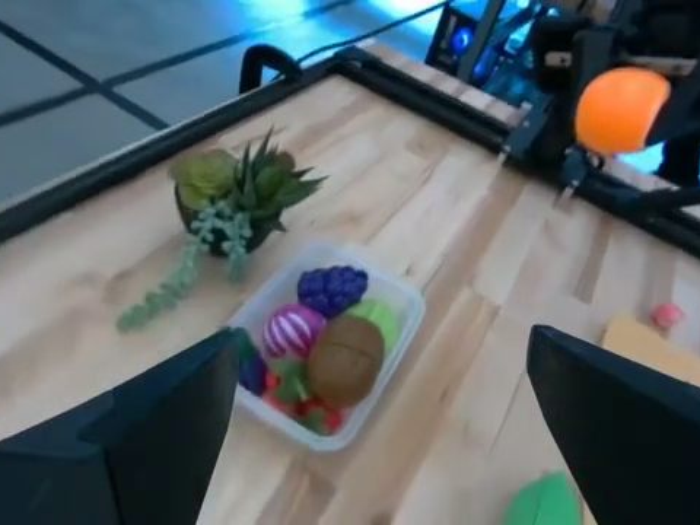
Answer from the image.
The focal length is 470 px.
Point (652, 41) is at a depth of 33 cm.
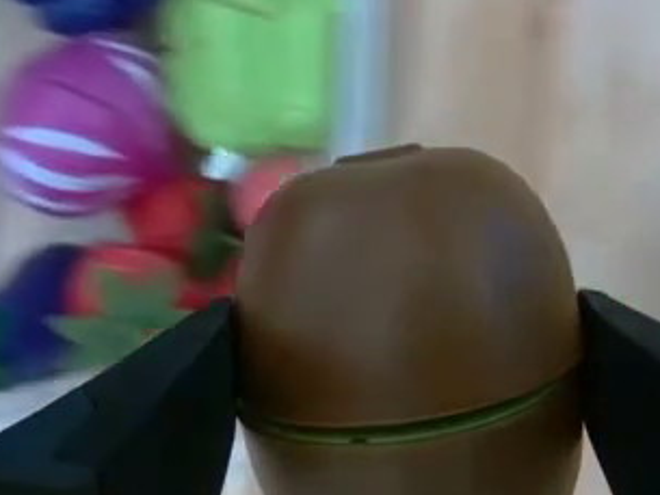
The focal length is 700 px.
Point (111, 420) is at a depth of 7 cm.
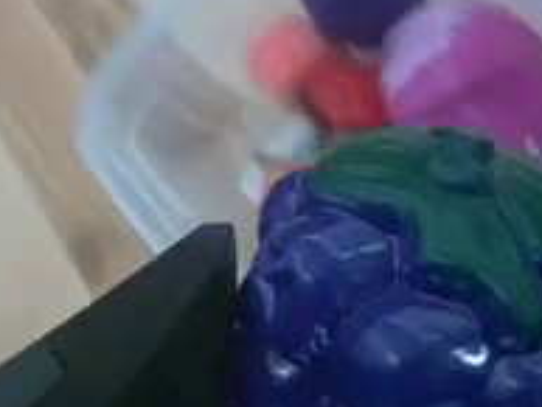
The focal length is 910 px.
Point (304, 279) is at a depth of 9 cm.
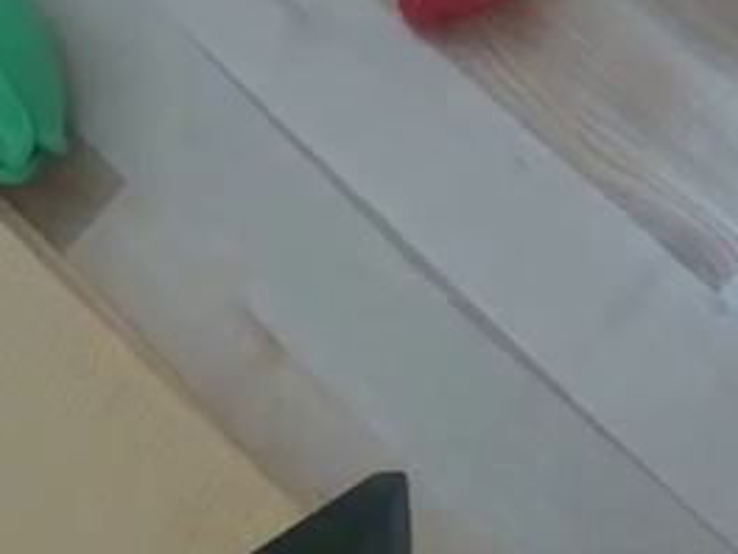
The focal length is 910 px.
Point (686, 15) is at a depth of 23 cm.
